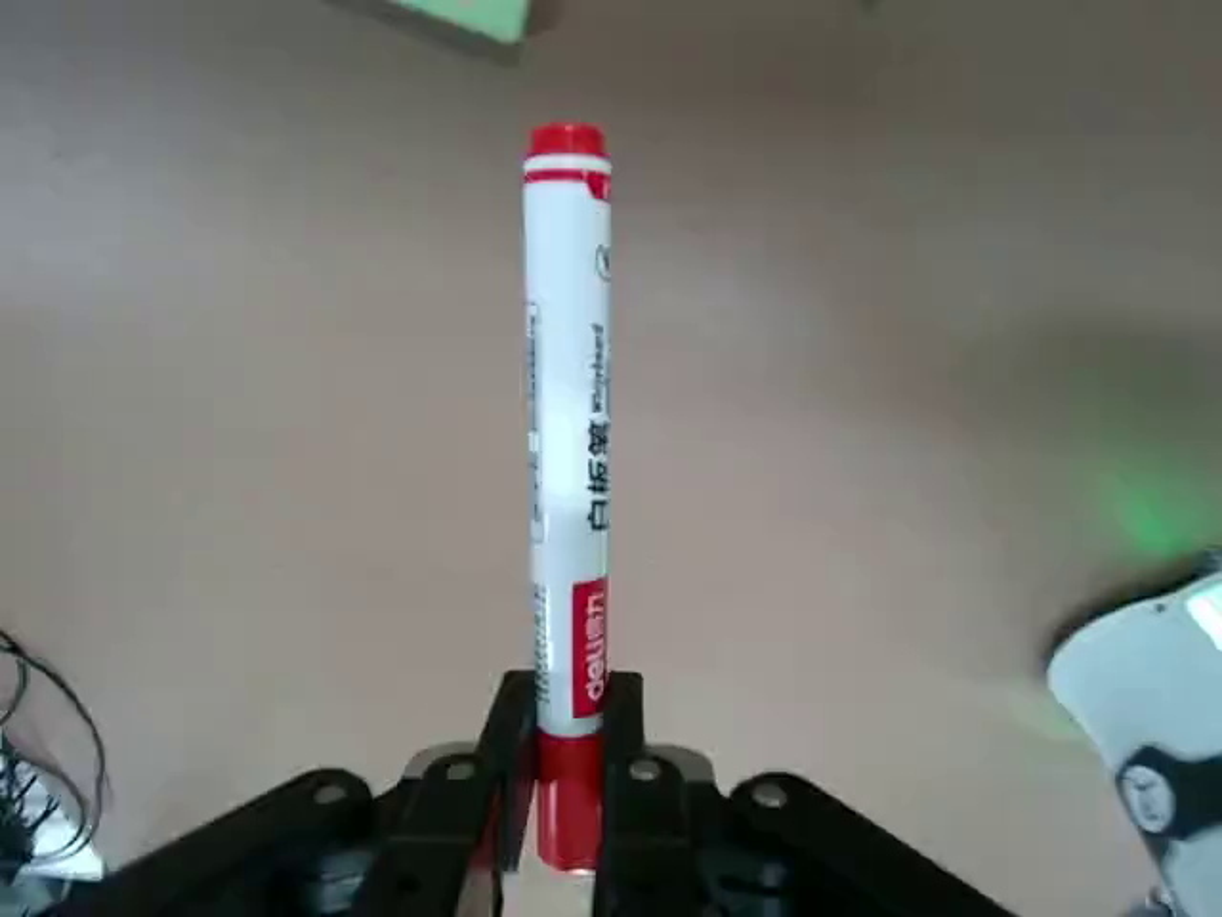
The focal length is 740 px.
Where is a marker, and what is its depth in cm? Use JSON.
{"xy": [566, 176], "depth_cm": 11.8}
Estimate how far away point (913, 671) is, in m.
0.574
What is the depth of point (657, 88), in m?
0.334
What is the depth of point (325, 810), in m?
0.099
